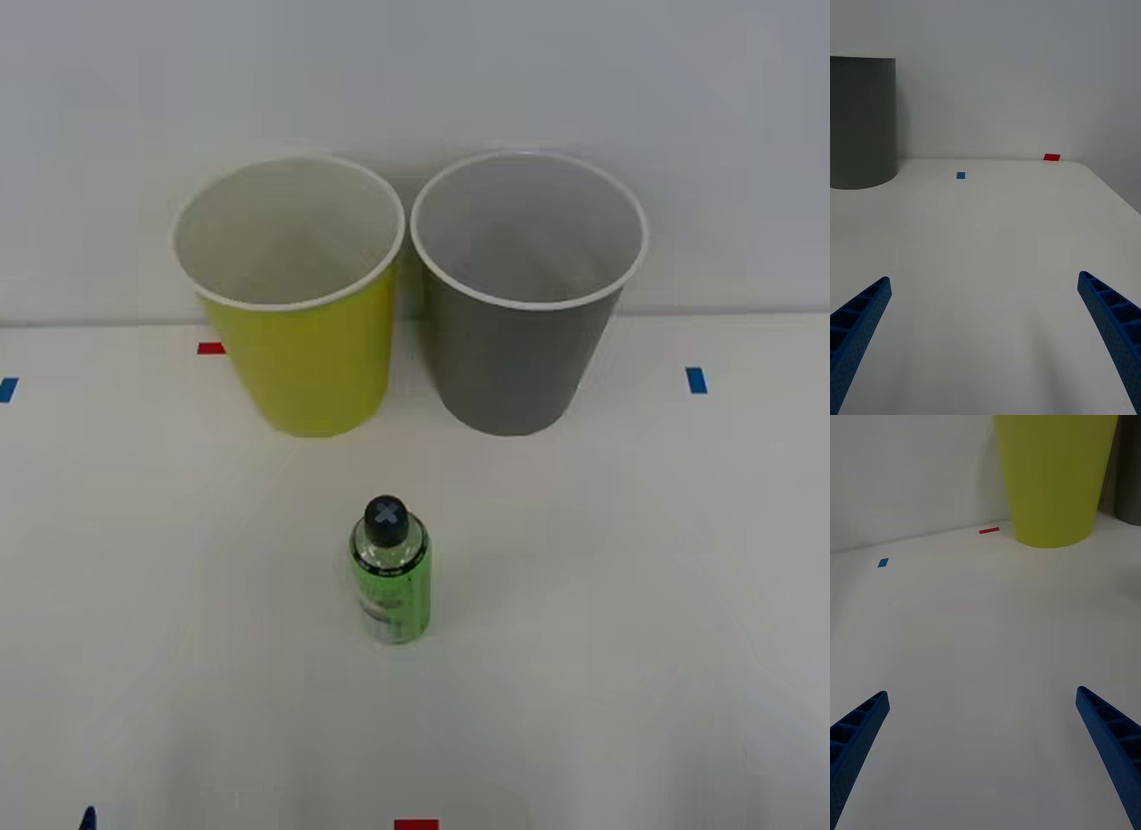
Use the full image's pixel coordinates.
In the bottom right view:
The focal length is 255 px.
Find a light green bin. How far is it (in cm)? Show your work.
Position in the image: (1054, 480)
Endpoints: (1004, 481), (1103, 481)
Apparent size = 1103 - 1004 = 99 px
Actual size ≈ 16.7 cm
Depth = focal length × actual size / apparent size = 255 × 16.7 / 99 = 43.0 cm
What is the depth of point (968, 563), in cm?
49.3
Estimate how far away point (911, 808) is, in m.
0.21
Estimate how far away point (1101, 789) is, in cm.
20.2
